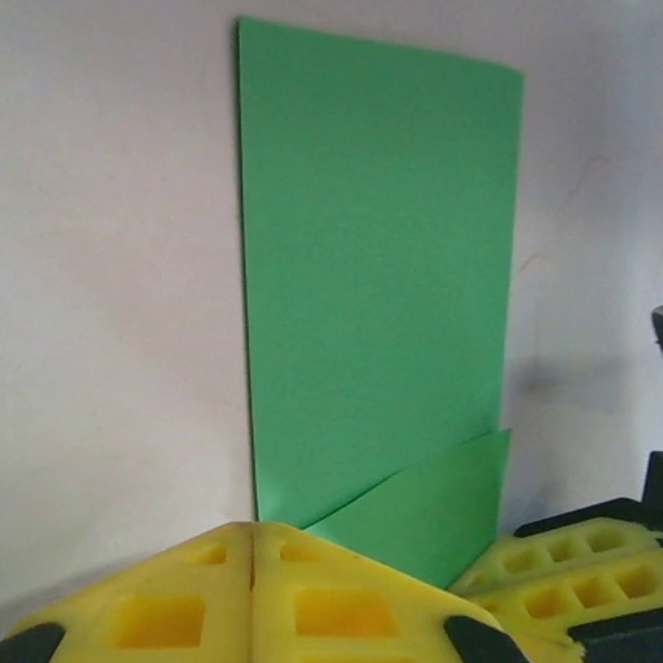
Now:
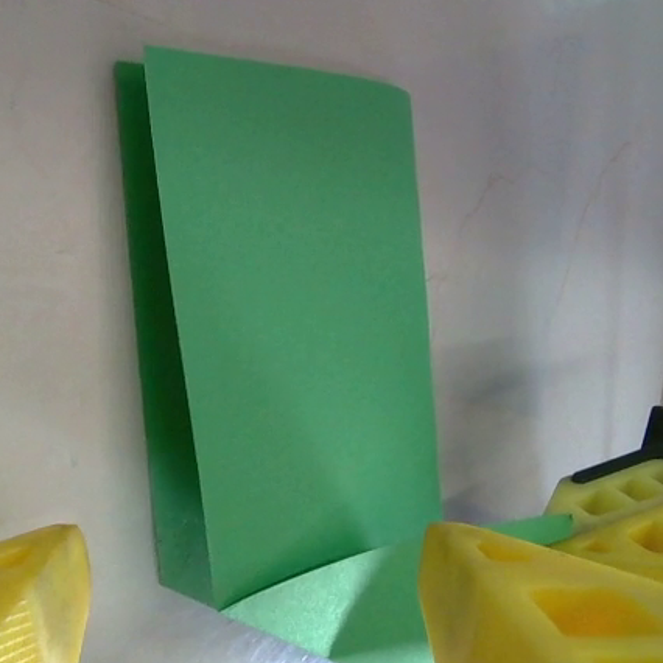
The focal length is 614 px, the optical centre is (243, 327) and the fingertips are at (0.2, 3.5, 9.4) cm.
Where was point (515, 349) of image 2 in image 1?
[608, 335]
